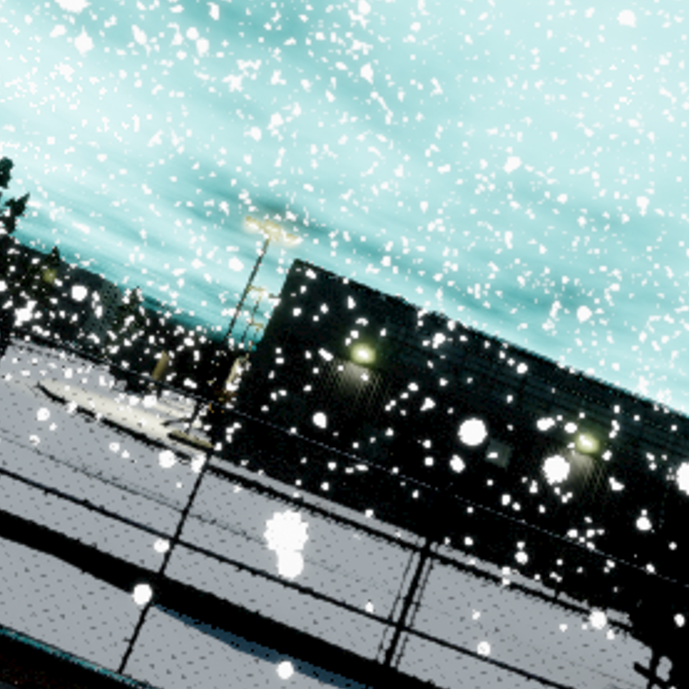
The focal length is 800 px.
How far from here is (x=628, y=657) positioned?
67.1ft

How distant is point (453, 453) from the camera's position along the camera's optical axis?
101 ft

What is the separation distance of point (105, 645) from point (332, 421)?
77.4ft

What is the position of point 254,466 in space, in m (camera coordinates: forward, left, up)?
(29.93, 3.20, -4.35)

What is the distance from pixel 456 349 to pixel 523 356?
2693mm

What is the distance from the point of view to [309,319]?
100 feet

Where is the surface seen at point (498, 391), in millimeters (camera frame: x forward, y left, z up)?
(31300, -6126, -1744)

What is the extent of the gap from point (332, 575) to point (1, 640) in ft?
28.9

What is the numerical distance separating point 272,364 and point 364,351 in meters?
3.51

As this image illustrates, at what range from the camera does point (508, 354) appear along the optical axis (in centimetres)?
3132

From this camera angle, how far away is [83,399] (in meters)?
33.4

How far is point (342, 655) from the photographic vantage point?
29.5ft

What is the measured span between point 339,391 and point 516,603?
1055cm

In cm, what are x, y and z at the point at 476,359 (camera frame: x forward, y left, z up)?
(3131, -526, -48)

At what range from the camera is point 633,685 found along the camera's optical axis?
14.4 meters

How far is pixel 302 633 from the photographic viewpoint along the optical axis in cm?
907

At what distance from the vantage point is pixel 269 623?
9043 millimetres
